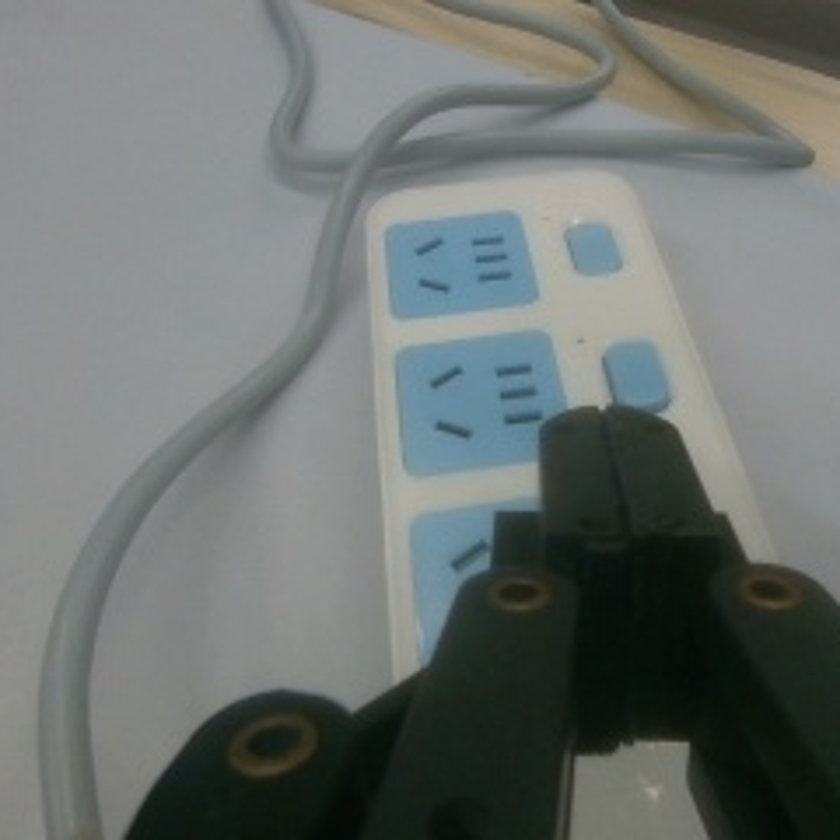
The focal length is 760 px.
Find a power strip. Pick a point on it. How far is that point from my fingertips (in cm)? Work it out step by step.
Where the fingertips would meet: at (594, 464), depth ≈ 11.2 cm
Power strip: at (526, 323), depth ≈ 17.1 cm
Forward = object depth - fingertip depth = 17.1 - 11.2 = 5.9 cm
Right of the fingertips ≈ -1.0 cm
Down from the fingertips ≈ -2.8 cm
Distance = sqrt(forward^2 + right^2 + down^2) = sqrt(5.9^2 + (-1.0)^2 + (-2.8)^2) = 6.6 cm
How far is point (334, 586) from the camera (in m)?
0.166
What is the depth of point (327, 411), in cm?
19.4
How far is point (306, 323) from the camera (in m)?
0.204
